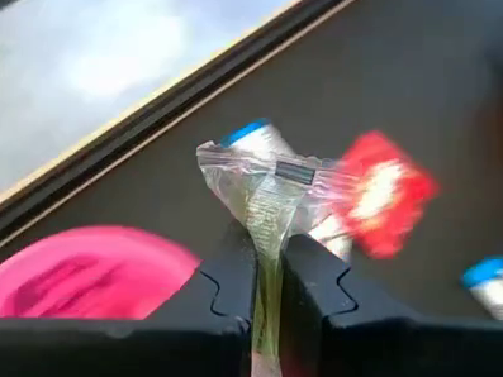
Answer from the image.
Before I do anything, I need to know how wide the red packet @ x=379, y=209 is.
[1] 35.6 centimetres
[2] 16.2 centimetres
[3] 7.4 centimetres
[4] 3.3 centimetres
3

